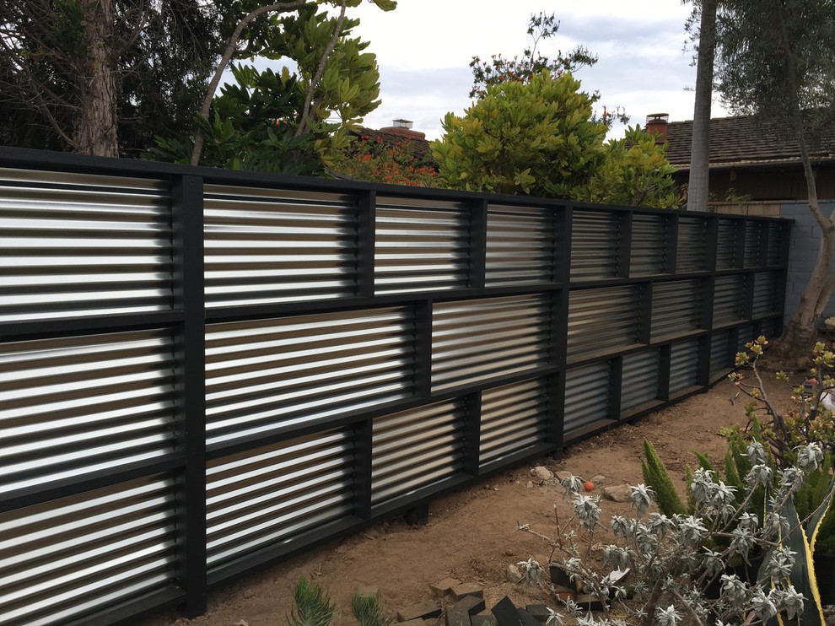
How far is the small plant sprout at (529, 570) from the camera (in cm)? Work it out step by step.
Opposite edges: (517, 569), (544, 570)
True size ≈ 9.8 cm
Size in the image = √((544 - 517)² + (570 - 569)²) = 27 px
Focal length ≈ 710 px
Depth = focal length × true size / size in the image = 710 × 9.8 / 27 = 257.7 cm
